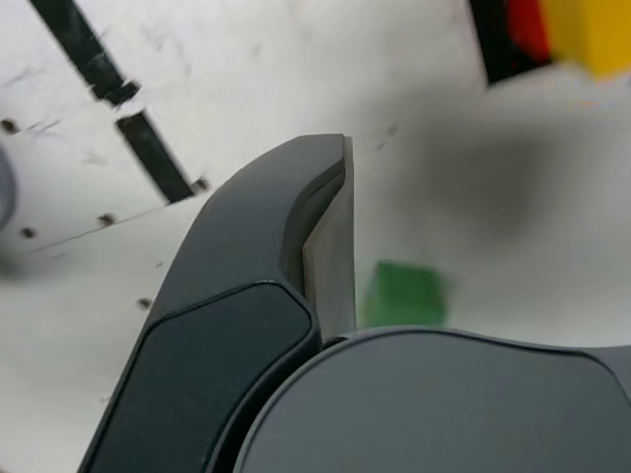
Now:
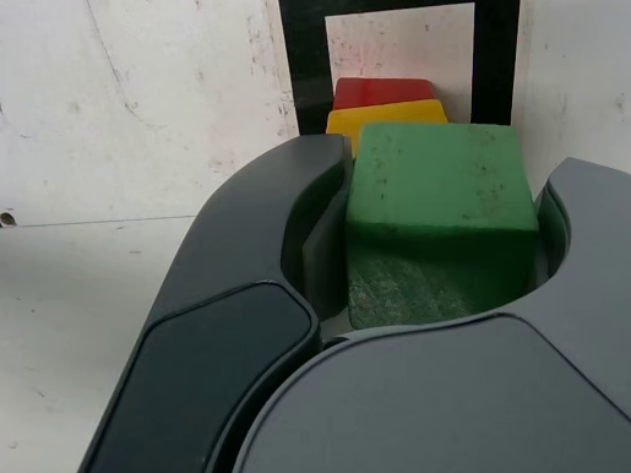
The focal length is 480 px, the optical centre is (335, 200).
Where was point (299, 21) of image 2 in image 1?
out of view
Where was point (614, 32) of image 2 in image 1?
out of view
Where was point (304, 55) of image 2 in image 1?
out of view
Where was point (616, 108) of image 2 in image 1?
out of view
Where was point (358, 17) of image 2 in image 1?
out of view
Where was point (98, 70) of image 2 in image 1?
[273, 5]
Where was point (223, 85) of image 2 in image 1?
out of view
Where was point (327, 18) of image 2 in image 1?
out of view
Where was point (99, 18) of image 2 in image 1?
out of view
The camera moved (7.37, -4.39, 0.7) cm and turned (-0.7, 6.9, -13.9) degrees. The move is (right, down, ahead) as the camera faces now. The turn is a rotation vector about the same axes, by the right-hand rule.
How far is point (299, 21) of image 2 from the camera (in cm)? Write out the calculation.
Match in image 1: out of view, so can't triangulate
Depth by eye ~ 20.0 cm
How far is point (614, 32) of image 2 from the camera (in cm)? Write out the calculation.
Match in image 1: out of view, so can't triangulate
Depth by eye ~ 19.8 cm
